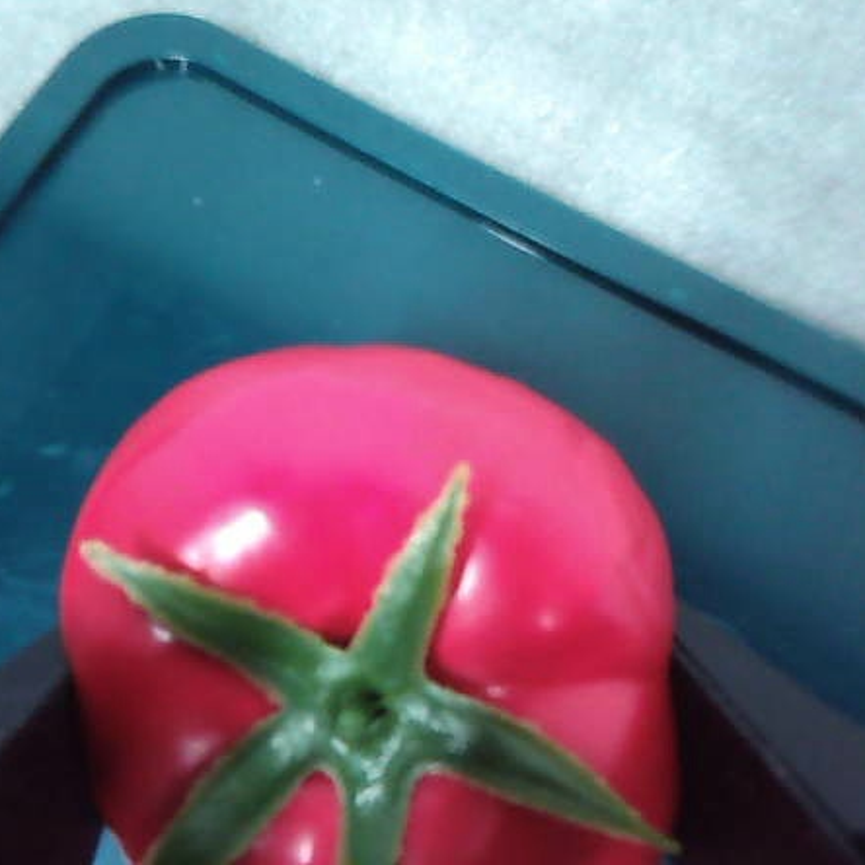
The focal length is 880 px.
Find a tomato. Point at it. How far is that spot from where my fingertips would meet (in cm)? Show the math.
Where the fingertips would meet: pixel (382, 605), depth ~ 12.3 cm
Tomato: pixel (275, 484), depth ~ 7.9 cm
Forward = object depth - fingertip depth = 7.9 - 12.3 = -4.4 cm
Right of the fingertips ~ -1.0 cm
Down from the fingertips ~ -2.2 cm
Distance = sqrt(forward**2 + right**2 + down**2) = sqrt((-4.4)**2 + (-1.0)**2 + (-2.2)**2) = 5.0 cm
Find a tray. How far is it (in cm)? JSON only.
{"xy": [189, 207], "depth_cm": 18.5}
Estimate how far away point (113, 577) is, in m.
0.077
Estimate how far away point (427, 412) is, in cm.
8.4
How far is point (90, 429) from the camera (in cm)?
17.3
